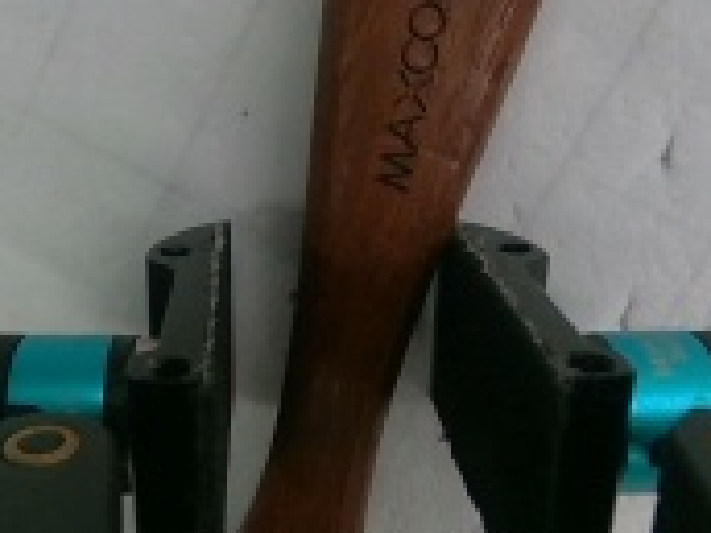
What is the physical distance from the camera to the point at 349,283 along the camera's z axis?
87mm

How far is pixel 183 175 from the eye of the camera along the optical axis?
0.10 m

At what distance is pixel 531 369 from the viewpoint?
0.238 ft

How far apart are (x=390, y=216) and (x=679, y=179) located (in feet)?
0.13

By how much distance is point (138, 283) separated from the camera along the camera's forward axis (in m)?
0.11

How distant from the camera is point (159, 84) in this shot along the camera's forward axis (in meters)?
0.10

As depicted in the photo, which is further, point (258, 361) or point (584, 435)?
point (258, 361)

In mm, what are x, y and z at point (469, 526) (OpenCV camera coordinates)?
(14, 32, 115)

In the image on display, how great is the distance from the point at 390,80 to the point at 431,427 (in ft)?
0.15

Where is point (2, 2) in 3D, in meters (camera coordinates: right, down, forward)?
(-0.041, -0.030, 0.099)

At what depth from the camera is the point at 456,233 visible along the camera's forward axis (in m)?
0.09

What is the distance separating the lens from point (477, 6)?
8.0 cm

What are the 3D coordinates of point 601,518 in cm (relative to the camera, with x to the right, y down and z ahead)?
(1.9, 2.0, 7.3)

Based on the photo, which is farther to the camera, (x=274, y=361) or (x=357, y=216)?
(x=274, y=361)

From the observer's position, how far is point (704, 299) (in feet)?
0.36

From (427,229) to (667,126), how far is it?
0.04 meters

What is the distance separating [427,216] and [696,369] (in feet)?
0.09

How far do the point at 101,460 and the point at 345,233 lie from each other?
3.3 cm

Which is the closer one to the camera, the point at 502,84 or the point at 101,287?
the point at 502,84

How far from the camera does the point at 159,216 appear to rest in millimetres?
105

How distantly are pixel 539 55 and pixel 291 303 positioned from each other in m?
0.04
